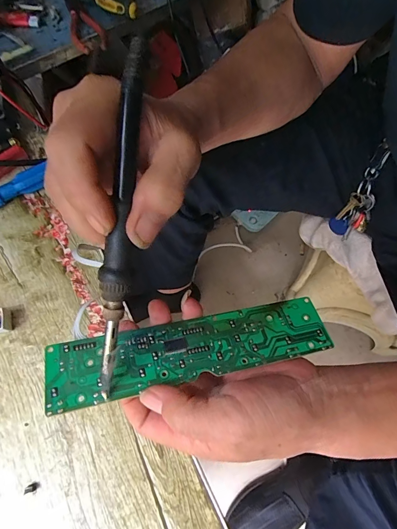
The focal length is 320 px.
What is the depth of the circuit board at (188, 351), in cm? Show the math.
Edge pixels: (43, 382), (319, 317)
Actual size across the view ≈ 20.7 cm
Size in the image = sqrt((319 - 43)^2 + (382 - 317)^2) = 284 px
Depth = focal length * actual size / size in the image = 320 * 20.7 / 284 = 23.3 cm
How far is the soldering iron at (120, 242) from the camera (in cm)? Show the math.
Edge pixels: (138, 36), (101, 395)
Actual size across the view ≈ 21.0 cm
Size in the image = sqrt((138 - 101)^2 + (395 - 36)^2) = 361 px
Depth = focal length * actual size / size in the image = 320 * 21.0 / 361 = 18.6 cm
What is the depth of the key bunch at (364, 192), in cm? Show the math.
Edge pixels: (389, 148), (332, 232)
Actual size across the view ≈ 14.3 cm
Size in the image = sqrt((389 - 332)^2 + (232 - 148)^2) = 102 px
Depth = focal length * actual size / size in the image = 320 * 14.3 / 102 = 44.9 cm
